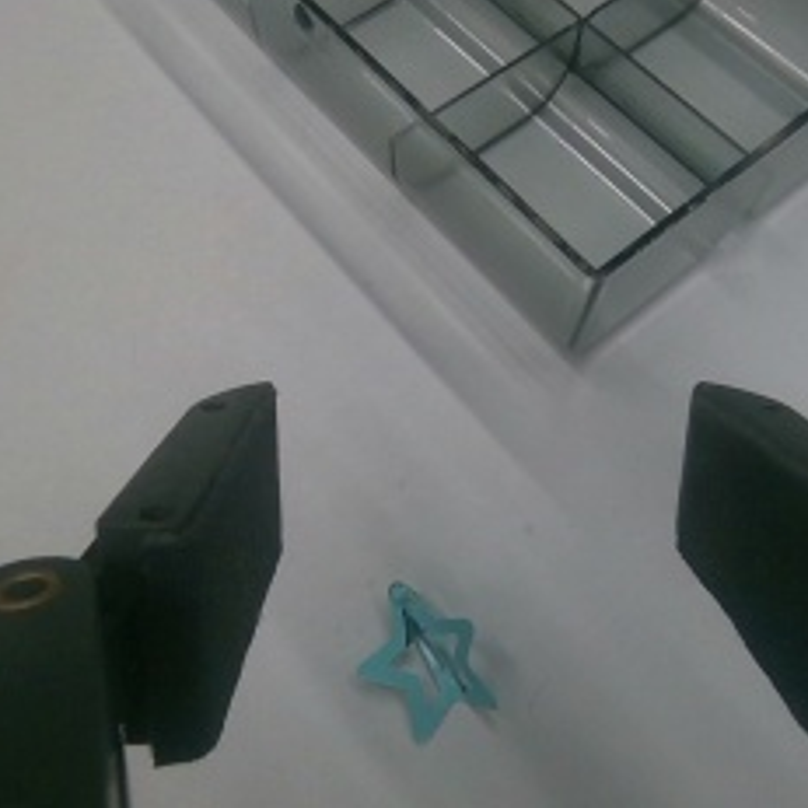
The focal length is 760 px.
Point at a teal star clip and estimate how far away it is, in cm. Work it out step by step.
Position in the image: (445, 683)
Opposite edges: (394, 688), (472, 623)
Apparent size = sqrt((472 - 394)^2 + (688 - 623)^2) = 102 px
Actual size: about 2.0 cm
Distance = focal length * actual size / apparent size = 760 * 2.0 / 102 = 14.9 cm
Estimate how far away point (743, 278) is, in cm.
18.7
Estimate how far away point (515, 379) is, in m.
0.177
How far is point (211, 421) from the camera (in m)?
0.090
